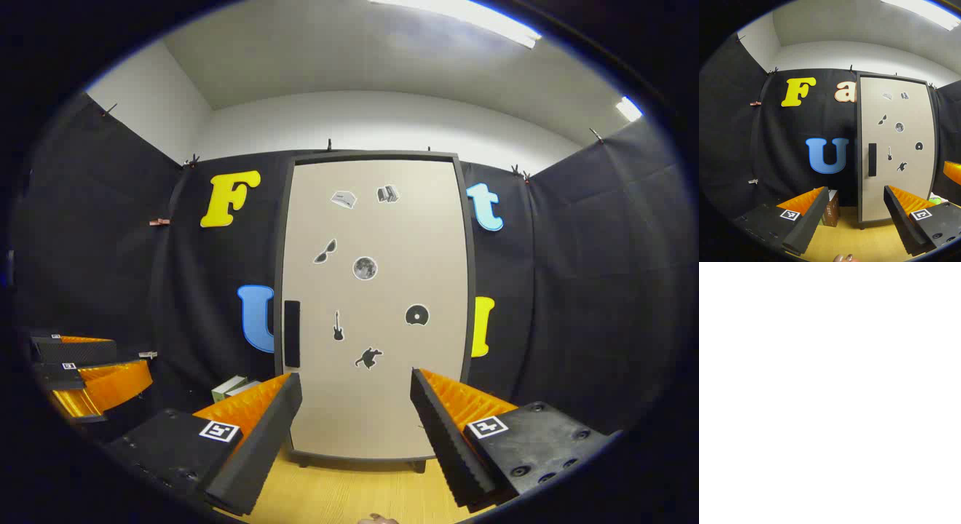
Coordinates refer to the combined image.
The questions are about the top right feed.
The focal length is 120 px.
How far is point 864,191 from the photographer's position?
1.382ft

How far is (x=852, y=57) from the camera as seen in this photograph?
3.434 ft

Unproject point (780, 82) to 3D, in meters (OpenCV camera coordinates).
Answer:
(-0.488, -0.498, 0.946)

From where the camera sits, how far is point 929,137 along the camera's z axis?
393 millimetres

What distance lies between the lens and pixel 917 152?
0.401 meters

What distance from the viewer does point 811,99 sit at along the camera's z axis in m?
0.916

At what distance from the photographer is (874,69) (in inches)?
40.88

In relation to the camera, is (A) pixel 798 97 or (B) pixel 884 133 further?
(A) pixel 798 97

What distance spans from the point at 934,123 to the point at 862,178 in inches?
17.88

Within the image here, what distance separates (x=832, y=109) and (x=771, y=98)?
0.562m

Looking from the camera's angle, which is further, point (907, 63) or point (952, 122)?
point (907, 63)

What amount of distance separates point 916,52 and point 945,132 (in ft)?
5.054

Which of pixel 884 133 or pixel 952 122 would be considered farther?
pixel 952 122

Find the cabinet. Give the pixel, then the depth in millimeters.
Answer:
[896, 145], 423 millimeters

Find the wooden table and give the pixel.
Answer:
[856, 240]

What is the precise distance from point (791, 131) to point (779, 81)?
1.837 feet

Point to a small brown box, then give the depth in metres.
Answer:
[832,211], 0.466 metres

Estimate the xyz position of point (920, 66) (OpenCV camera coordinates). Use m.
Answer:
(1.232, -1.117, 1.050)

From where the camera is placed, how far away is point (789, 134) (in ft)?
2.920

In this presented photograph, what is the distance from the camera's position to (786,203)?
9.3cm
